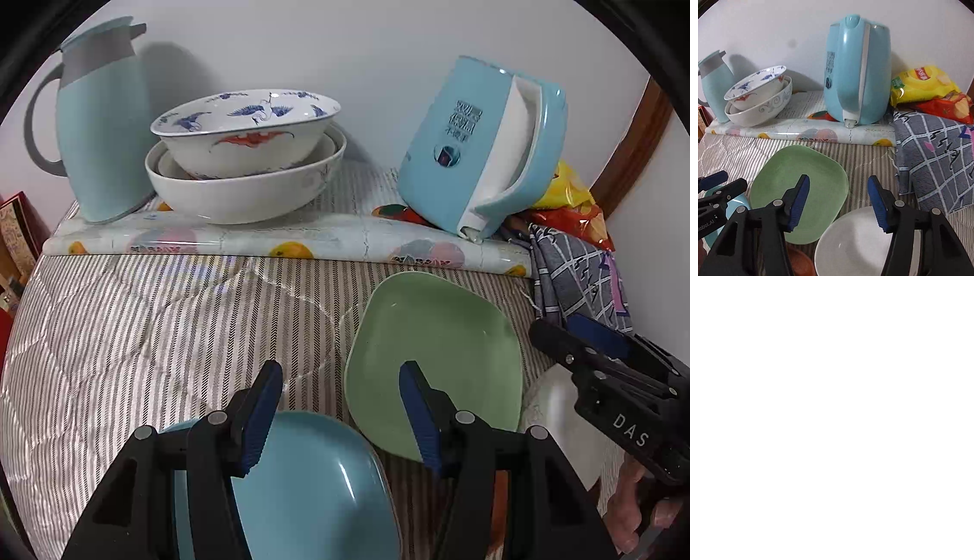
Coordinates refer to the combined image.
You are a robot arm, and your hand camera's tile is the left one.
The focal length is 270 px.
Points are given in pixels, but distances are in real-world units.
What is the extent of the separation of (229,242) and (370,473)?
0.201 meters

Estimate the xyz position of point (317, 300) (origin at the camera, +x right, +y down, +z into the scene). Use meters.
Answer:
(-0.019, 0.001, 0.212)

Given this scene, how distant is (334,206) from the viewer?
0.906 feet

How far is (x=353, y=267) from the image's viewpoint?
0.235m

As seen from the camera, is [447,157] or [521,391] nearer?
[521,391]

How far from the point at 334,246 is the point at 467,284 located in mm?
142

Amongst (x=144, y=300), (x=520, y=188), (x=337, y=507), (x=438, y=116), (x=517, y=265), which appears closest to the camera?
(x=337, y=507)

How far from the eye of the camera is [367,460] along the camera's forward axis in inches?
5.05

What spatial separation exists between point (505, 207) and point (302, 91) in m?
0.248

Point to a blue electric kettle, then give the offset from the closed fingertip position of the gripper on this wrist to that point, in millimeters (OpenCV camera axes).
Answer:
(483, 147), offset (132, -176, 59)

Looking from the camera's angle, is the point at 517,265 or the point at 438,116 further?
the point at 517,265

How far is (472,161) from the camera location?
204 mm

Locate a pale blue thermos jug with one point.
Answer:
[104,120]

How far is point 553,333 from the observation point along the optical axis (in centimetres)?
11.8

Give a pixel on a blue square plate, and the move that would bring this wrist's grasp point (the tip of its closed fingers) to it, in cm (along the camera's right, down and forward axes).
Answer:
(311, 487), offset (-1.8, 7.8, 0.0)

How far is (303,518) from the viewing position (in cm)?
12.0

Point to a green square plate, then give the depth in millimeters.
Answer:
[436, 362], 202 millimeters

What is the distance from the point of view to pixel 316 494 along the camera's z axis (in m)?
0.129

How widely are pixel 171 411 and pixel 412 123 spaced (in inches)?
16.45

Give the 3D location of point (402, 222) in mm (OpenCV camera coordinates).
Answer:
(66, -82, 266)

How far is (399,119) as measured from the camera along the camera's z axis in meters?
0.294

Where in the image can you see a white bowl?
(556, 414)
